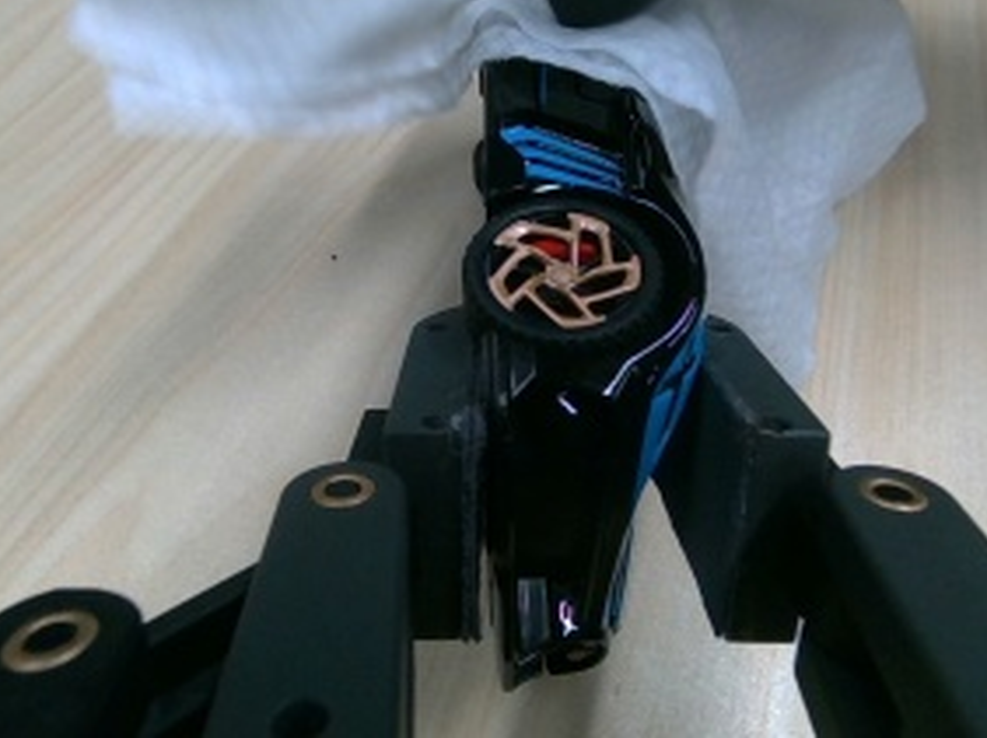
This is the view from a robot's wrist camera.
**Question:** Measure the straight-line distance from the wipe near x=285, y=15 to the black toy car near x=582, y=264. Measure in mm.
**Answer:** 59 mm

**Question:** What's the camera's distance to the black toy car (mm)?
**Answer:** 79 mm

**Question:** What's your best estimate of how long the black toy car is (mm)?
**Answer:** 69 mm

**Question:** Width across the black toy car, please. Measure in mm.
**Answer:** 23 mm

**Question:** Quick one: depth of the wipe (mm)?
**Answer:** 104 mm

